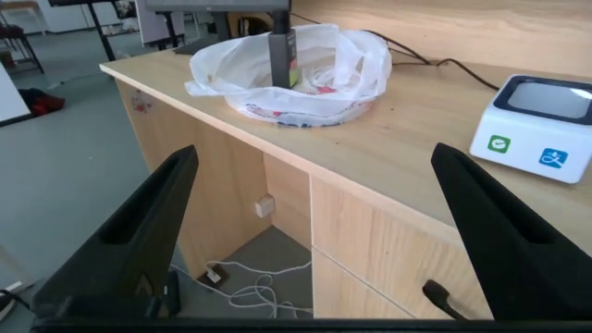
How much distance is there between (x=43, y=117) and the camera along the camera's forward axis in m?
3.025

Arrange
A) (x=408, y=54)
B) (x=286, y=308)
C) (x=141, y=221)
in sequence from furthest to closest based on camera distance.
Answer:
(x=286, y=308) > (x=408, y=54) > (x=141, y=221)

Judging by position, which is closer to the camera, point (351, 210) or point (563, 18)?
point (351, 210)

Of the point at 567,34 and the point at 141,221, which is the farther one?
the point at 567,34

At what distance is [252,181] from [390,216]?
1.108 metres

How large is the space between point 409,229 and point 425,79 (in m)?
0.389

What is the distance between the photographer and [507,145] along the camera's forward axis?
313mm

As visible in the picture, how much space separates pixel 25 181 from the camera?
6.825 feet

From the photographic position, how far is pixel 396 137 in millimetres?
397

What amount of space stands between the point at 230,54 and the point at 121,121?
260.0cm

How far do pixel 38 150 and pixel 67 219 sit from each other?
45.67 inches

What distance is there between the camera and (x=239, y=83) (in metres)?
0.556

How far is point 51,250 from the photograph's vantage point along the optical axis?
5.008ft

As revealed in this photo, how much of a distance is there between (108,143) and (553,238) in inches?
109.95

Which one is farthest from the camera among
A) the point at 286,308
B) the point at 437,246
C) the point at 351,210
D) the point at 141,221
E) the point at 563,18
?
the point at 286,308

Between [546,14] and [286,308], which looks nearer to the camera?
[546,14]

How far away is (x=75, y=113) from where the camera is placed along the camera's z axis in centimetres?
298.2

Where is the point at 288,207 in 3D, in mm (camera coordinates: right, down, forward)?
(-36, 200, 1399)

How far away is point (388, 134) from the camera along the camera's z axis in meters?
0.404

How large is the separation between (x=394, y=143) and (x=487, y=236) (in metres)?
0.310

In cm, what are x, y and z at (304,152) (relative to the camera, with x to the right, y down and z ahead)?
(1.1, -1.5, 37.9)

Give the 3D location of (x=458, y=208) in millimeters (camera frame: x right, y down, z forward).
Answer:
(56, 15, 104)

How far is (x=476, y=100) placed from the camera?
482 mm
